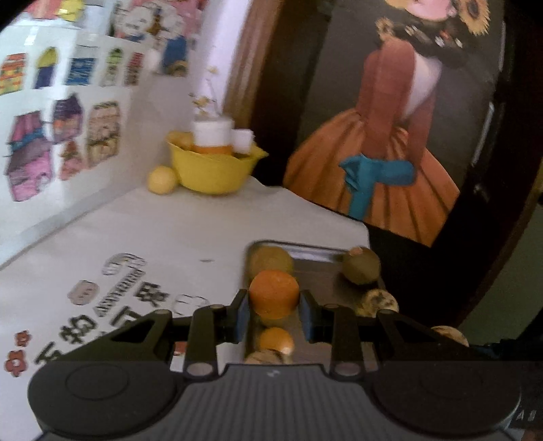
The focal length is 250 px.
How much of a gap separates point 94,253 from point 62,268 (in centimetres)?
5.3

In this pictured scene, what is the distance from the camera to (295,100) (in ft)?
2.314

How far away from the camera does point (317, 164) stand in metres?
0.791

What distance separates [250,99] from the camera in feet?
1.763

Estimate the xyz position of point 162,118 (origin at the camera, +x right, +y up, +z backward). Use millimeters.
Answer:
(-231, 243, -448)

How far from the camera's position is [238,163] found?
1.473ft

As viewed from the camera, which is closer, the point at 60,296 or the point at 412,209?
the point at 60,296

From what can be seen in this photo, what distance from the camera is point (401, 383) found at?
4.7 cm

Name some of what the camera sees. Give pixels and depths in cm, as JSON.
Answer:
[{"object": "metal tray", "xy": [316, 253], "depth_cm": 39.7}, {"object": "smaller orange fruit", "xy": [276, 339], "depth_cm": 21.9}]

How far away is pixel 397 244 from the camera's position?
2.762 feet

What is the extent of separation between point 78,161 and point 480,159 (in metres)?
1.067

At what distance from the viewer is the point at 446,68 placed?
51.8cm

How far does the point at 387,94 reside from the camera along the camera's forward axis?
24.60 inches

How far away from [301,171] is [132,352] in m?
0.809

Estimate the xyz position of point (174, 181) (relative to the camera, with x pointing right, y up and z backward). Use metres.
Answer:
(-0.191, 0.104, -0.459)

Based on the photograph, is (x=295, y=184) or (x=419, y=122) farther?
(x=295, y=184)

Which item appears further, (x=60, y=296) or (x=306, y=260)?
(x=306, y=260)

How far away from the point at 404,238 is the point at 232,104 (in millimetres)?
719
